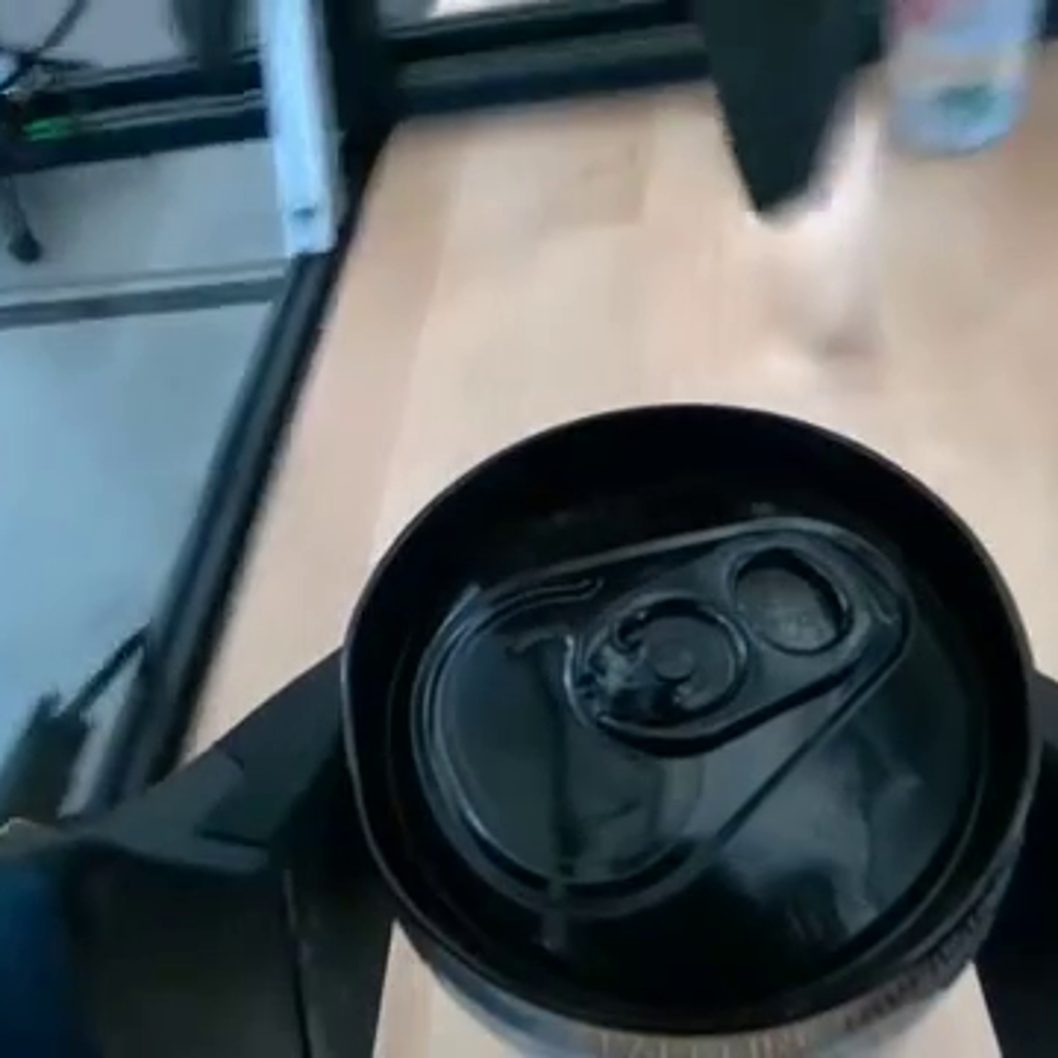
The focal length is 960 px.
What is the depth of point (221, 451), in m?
0.387
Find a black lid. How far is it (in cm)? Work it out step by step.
Location: (695, 721)
Edges: (444, 835), (965, 700)
Size in pixels = √((965 − 444)² + (835 − 700)²) = 538 px
Real size ≈ 4.2 cm
Distance = focal length × real size / size in pixels = 960 × 4.2 / 538 = 7.5 cm
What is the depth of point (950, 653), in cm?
7.8
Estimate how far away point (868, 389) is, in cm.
34.8
